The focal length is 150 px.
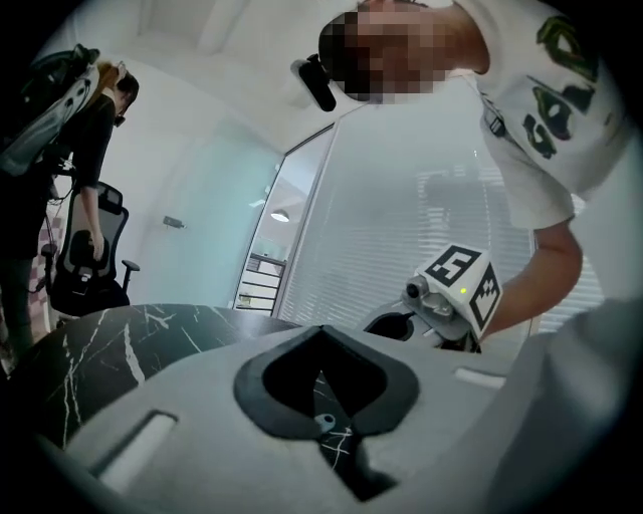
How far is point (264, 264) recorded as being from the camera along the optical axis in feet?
7.339

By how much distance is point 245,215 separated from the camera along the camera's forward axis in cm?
158.5

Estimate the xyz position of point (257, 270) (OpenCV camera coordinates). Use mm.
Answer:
(-937, 223, 2136)

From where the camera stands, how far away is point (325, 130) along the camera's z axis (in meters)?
1.345

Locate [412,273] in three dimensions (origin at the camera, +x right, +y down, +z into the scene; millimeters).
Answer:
(338, 67, 510)

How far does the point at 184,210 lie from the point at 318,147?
1.609 metres

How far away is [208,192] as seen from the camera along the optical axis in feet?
4.136

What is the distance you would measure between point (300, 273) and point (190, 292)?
4.118 ft

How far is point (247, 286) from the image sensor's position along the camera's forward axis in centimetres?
208.8

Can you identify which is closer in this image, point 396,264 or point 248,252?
point 396,264

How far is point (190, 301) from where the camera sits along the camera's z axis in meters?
1.215

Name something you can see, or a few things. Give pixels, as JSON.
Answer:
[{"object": "table", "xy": [121, 341]}, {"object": "chair", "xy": [86, 262]}]

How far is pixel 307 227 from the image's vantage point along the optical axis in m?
0.973

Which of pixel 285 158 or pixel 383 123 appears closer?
pixel 383 123

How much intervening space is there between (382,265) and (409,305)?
17.48 inches

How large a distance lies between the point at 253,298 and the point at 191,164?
6.328ft

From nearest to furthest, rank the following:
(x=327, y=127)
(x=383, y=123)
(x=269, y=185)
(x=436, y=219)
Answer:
(x=436, y=219), (x=383, y=123), (x=327, y=127), (x=269, y=185)

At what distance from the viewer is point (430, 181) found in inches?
20.94
